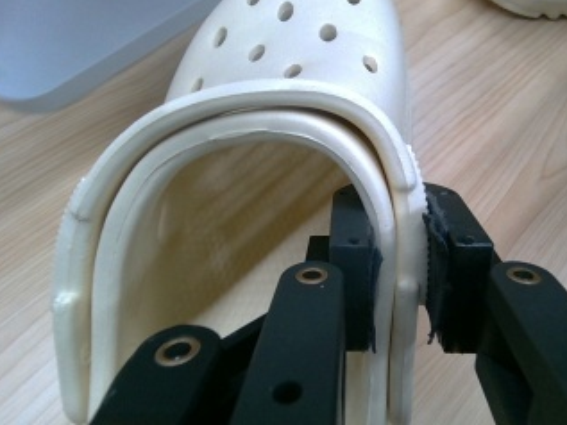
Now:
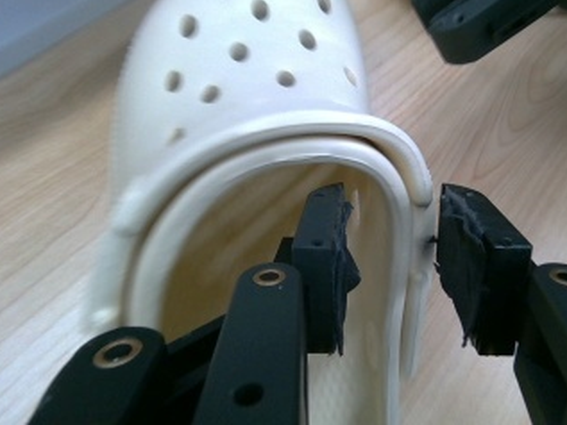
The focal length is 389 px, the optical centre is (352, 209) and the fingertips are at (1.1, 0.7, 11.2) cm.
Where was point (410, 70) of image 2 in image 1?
[482, 71]
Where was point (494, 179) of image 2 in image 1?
[562, 179]
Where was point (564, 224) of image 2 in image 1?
out of view
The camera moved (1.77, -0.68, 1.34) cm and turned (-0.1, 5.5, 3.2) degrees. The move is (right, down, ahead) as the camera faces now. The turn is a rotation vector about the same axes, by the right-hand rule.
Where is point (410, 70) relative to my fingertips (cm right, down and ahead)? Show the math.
Same point in image 1: (482, 71)
Lens distortion: small
Without the rotation = (482, 71) rotated by (0.1, -5.5, -3.2) degrees = (434, 68)
Disparity in x = 434 − 410 = 24 px
Pixels from centre = 434 − 352 = 82 px
Depth = (focal length × move right − pixels from centre × move ahead) / disparity = (389 × 1.77 − 82 × 1.34) / 24 = (688.53 − 109.88) / 24 = 578.65 / 24 = 24.1 cm
Right of the camera = (x − centre x) × depth / focal length = (410 − 352) × 24.1 / 389 = 3.6 cm
Down from the camera = (y − centre y) × depth / focal length = (70 − 209) × 24.1 / 389 = -8.6 cm
From the fingertips = (right, down, depth) − fingertips = (3.6, -8.6, 24.1) − (1.1, 0.7, 11.2) = (2.5, -9.3, 12.9) cm
If I closed now, would that point be between the fingertips? no
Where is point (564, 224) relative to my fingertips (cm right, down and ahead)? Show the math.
Same point in image 1: out of view, so can't triangulate
Depth ≈ 22.2 cm
Right of the camera = (x − centre x) × depth / focal length = (564 − 352) × 22.2 / 389 = 12.1 cm
Down from the camera = (y − centre y) × depth / focal length = (224 − 209) × 22.2 / 389 = 0.9 cm
From the fingertips = (right, down, depth) − fingertips = (12.1, 0.9, 22.2) − (1.1, 0.7, 11.2) = (11.0, 0.2, 11.0) cm
If I closed now, would that point be between the fingertips? no
